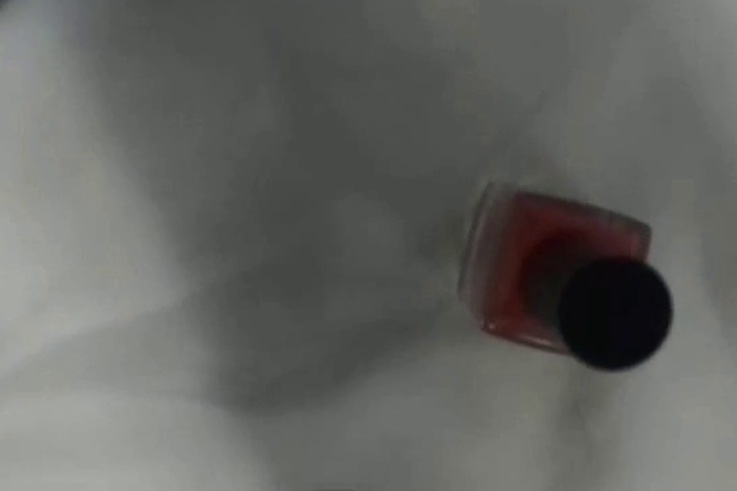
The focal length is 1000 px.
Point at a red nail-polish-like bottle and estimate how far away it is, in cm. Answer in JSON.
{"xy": [562, 292], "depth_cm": 14.8}
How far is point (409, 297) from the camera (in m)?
0.224
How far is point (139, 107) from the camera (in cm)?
21.1
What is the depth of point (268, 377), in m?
0.226
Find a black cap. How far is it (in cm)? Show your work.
Pixel: (616, 305)
Opposite edges: (554, 314), (671, 314)
Size in pixels = 671 − 554 = 117 px
True size ≈ 1.7 cm
Depth = focal length × true size / size in pixels = 1000 × 1.7 / 117 = 14.5 cm
